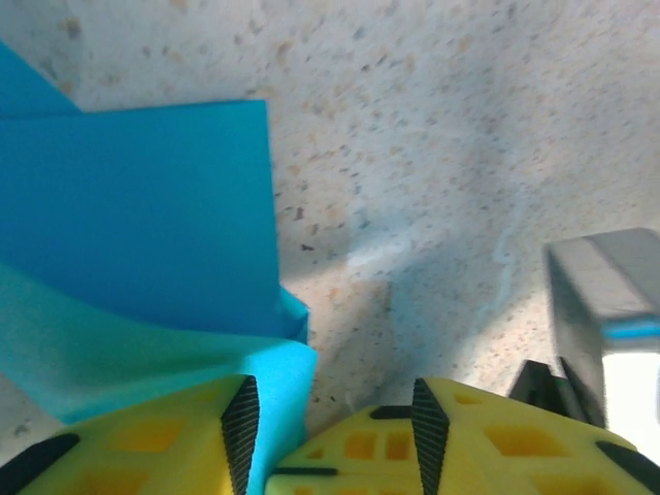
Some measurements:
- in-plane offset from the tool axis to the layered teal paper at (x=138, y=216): 3.8 centimetres left, 4.3 centimetres up
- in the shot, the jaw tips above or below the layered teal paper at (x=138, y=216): below
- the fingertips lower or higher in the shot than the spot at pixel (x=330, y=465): higher
